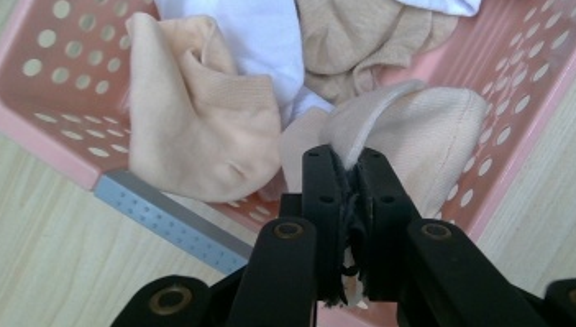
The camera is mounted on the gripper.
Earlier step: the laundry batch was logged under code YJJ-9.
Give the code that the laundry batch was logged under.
YJJ-9
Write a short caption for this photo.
A black gripper grasps a pale sock in a pink basket of socks.
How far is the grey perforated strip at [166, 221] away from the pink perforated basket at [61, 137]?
approx 62 mm
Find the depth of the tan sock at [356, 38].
195 mm or so.
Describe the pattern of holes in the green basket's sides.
The basket is pink, not green, and its sides have rows of rounded holes.
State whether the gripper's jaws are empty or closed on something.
Closed on fabric
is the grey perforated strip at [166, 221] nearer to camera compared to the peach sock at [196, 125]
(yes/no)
Yes
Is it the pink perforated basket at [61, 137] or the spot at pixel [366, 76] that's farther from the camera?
Probably the spot at pixel [366, 76].
